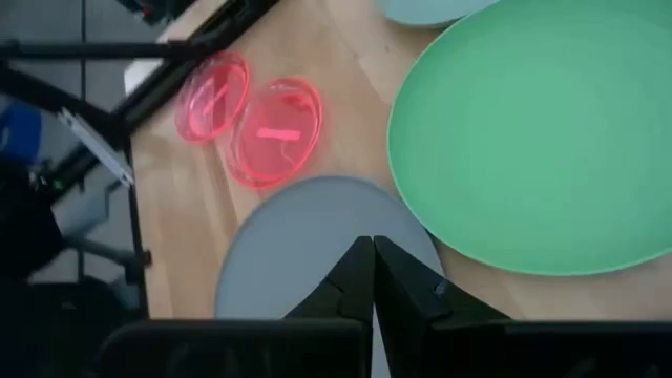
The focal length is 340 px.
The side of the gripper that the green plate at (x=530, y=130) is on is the right.
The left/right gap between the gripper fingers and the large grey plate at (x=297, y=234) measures 2.1 inches left.
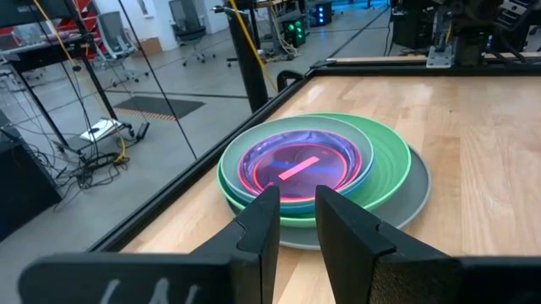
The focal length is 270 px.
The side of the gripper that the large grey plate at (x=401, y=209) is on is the right.
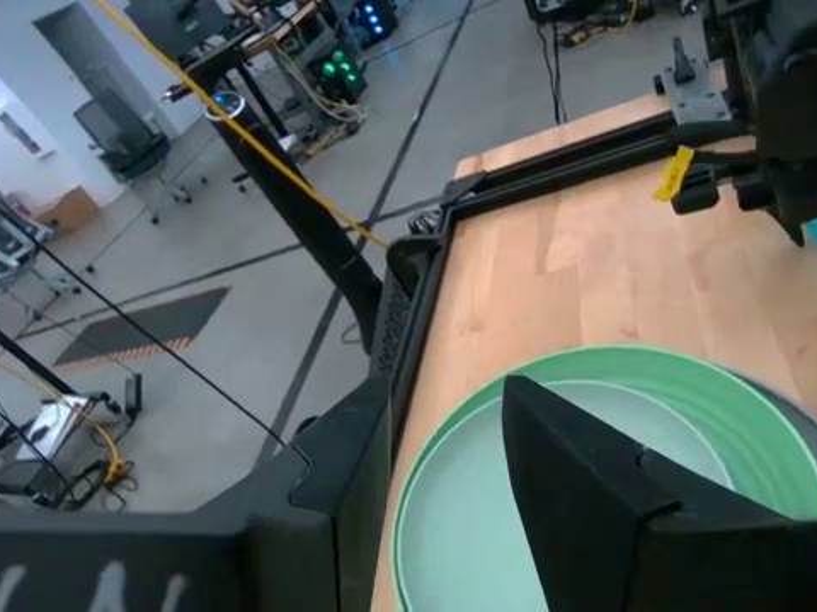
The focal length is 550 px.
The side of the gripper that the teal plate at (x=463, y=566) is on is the right.
